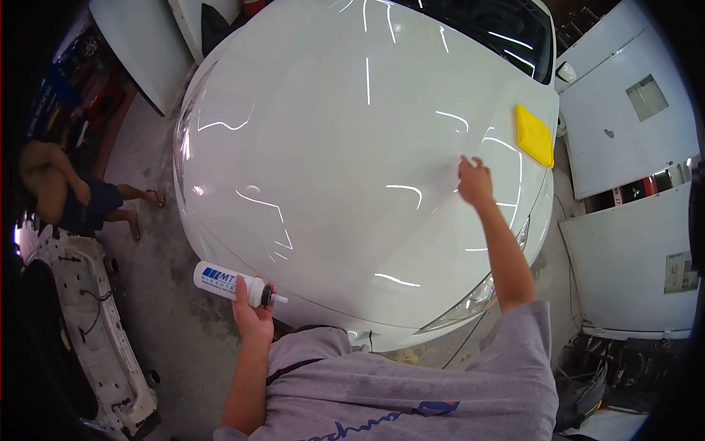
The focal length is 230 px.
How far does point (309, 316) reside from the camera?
74.4cm

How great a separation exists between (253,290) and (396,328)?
50.9cm

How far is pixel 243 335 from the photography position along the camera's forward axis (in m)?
0.326

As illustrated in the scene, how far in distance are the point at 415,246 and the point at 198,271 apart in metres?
0.557

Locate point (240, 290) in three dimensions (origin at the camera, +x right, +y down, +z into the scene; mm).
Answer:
(-223, 129, 351)

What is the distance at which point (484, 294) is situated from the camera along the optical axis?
0.669 m

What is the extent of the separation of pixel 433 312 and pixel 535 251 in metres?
0.484

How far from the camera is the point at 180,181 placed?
2.146ft

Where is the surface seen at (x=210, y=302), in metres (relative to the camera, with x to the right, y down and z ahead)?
(-1.046, 0.567, 1.211)

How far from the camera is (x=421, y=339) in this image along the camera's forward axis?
2.413 ft

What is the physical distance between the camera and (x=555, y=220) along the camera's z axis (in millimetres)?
1829

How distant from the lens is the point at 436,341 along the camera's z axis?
4.470 ft

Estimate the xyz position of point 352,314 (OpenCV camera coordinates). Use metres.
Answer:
(-0.034, 0.312, 0.698)

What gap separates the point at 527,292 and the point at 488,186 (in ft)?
0.853

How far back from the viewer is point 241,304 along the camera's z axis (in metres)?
0.343

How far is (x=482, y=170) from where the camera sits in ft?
1.607
